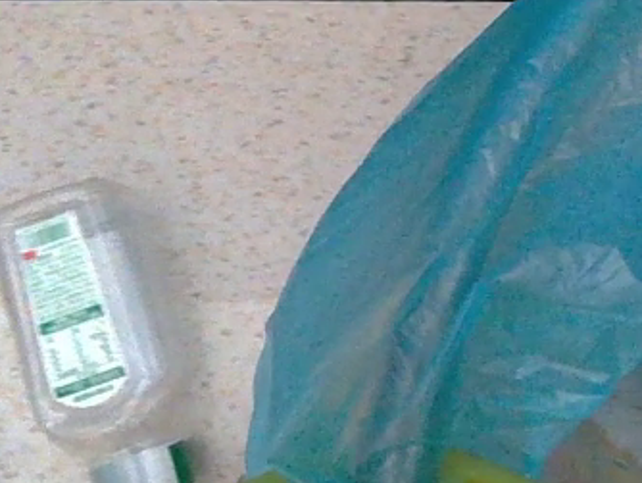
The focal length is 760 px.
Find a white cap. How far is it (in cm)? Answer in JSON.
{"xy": [137, 482], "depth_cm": 30.3}
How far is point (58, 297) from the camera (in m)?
0.300
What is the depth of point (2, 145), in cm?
38.6
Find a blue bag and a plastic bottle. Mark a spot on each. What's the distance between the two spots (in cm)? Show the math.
Blue bag: pixel (608, 152), depth: about 9.6 cm
Plastic bottle: pixel (104, 366), depth: about 29.6 cm
Gap across the image: about 15.3 cm
Depth gap = 29.6 - 9.6 = 20.0 cm
Distance = sqrt(gap across the image^2 + depth gap^2) = sqrt(15.3^2 + 20.0^2) = 25.2 cm
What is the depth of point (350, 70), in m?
0.401
